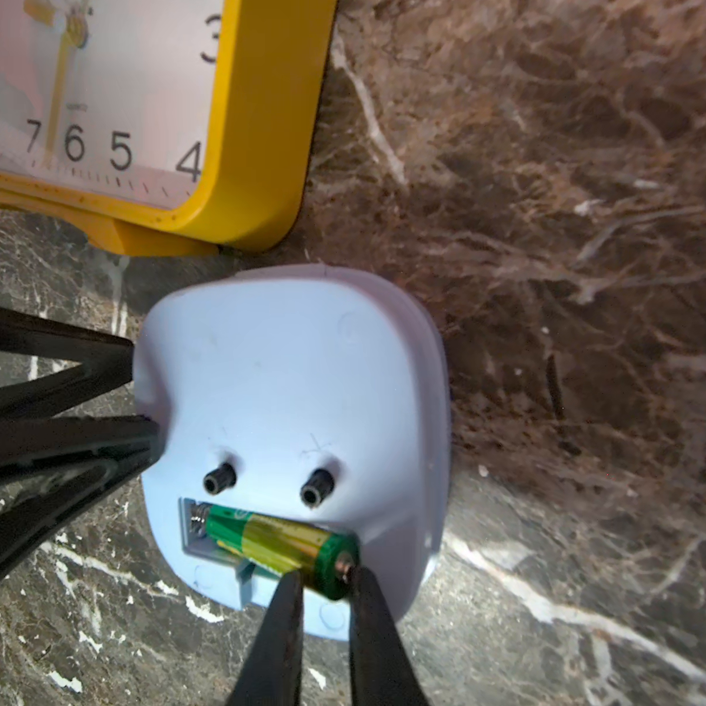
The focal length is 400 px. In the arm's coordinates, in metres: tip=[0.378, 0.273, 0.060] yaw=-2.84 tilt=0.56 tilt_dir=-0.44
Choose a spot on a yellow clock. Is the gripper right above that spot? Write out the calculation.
Yellow clock: pixel (122, 116)
Where the gripper would land: (325, 588)
Offset right in the image ≈ -0.074 m
Offset up in the image ≈ 0.118 m
Image right, in the arm's axes = (cos(yaw), sin(yaw)) = (cos(-2.84), sin(-2.84)) = (-0.955, -0.297)
Image up, in the arm's axes = (-sin(yaw), cos(yaw)) = (0.297, -0.955)
Move = offset right × image right + offset up × image up = -0.074 × (-0.955, -0.297) + 0.118 × (0.297, -0.955) = (0.106, -0.091) m
New position = tip + move = (0.378, 0.273) + (0.106, -0.091) = (0.484, 0.182) m
Distance to move = √(0.106² + (-0.091)²) = 0.140 m
Lined up (within 0.02 m)? 0.140 ≥ 0.02, so no
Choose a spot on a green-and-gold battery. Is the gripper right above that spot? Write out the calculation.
Green-and-gold battery: pixel (282, 545)
Where the gripper would land: (325, 588)
Offset right in the image ≈ -0.012 m
Offset up in the image ≈ 0.007 m
Image right, in the arm's axes = (cos(yaw), sin(yaw)) = (cos(-2.84), sin(-2.84)) = (-0.955, -0.297)
Image up, in the arm's axes = (-sin(yaw), cos(yaw)) = (0.297, -0.955)
Move = offset right × image right + offset up × image up = -0.012 × (-0.955, -0.297) + 0.007 × (0.297, -0.955) = (0.014, -0.003) m
New position = tip + move = (0.378, 0.273) + (0.014, -0.003) = (0.392, 0.270) m
Distance to move = √(0.014² + (-0.003)²) = 0.014 m
Lined up (within 0.02 m)? 0.014 < 0.02, so yes
